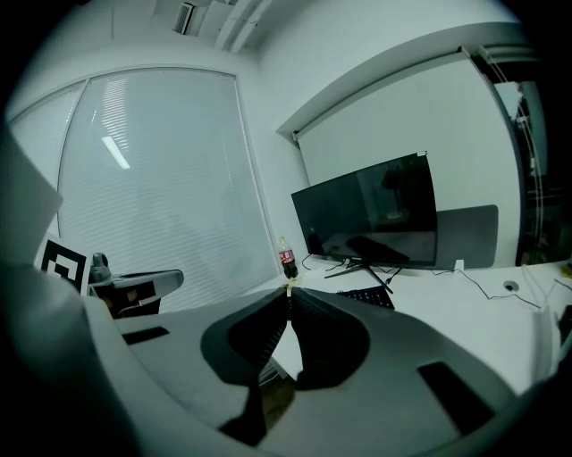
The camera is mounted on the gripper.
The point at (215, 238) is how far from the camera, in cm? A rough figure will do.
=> 68 cm.
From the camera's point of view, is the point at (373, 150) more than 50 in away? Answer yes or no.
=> No.
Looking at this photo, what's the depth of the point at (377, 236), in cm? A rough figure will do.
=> 45 cm.
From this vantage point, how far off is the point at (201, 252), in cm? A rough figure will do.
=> 63 cm.
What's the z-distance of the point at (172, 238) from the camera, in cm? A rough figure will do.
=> 55 cm.
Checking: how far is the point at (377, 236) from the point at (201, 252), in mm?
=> 810 mm.
